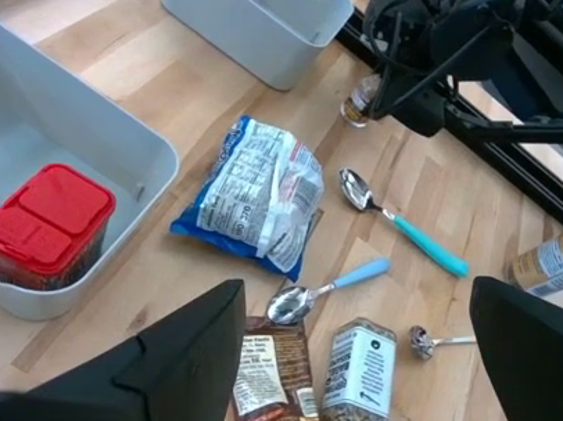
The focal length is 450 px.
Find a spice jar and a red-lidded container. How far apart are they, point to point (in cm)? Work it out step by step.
Spice jar: pixel (362, 352), depth ~ 36.8 cm
Red-lidded container: pixel (42, 233), depth ~ 24.9 cm
Offset in the image plane ~ 21.6 cm
Depth offset = 36.8 - 24.9 = 11.9 cm
Distance = sqrt(offset in the image plane**2 + depth offset**2) = sqrt(21.6**2 + 11.9**2) = 24.7 cm
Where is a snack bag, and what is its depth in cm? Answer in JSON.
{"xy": [248, 213], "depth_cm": 37.1}
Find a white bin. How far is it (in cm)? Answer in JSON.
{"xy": [241, 3], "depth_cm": 46.1}
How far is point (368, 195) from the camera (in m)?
0.504
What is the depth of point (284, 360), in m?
0.368
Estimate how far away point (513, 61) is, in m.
1.675
